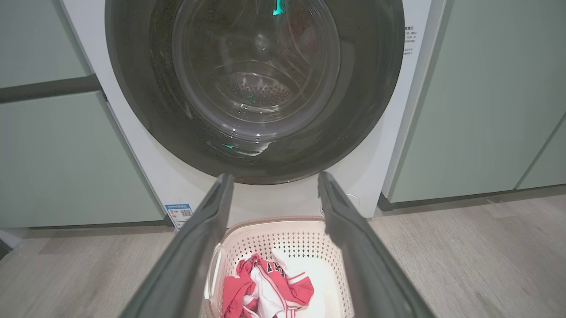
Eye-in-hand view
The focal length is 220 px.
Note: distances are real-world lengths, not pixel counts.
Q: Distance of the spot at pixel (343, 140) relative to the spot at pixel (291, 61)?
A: 7.3 inches
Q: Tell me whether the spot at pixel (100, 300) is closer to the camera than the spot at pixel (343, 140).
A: no
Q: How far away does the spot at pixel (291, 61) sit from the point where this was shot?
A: 16.6 inches
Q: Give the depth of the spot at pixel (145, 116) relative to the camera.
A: 16.1 inches
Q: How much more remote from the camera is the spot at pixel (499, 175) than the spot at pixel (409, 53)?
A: 8.3 inches
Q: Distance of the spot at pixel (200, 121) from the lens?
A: 17.7 inches
